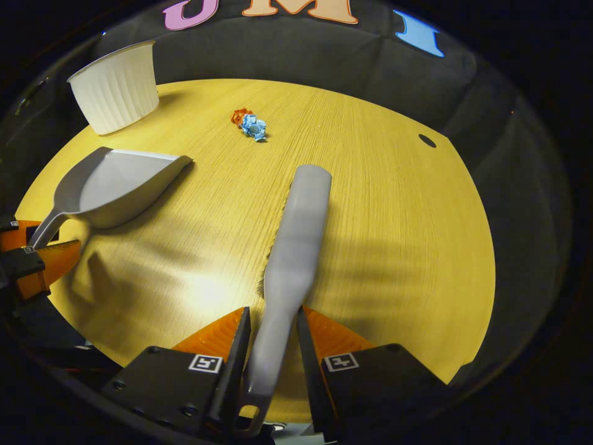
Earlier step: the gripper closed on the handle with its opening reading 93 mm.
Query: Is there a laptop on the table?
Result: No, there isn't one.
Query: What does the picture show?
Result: A robot gripper holds a grey brush over a wooden table with a grey dustpan, a white ribbed bin and some crumpled orange and blue scraps.
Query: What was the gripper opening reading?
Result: The gripper opening reading was 93 mm.
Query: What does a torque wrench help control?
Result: How tightly a bolt is turned
Query: When you look at this photo, can you tell me which of the two, point [237, 178] or point [231, 100], is positioned farther away from the camera that took it?
Result: point [231, 100]
Query: Depth comparison between the broom @ [293, 247] and the desk @ [402, 247]: which is farther?
Result: desk
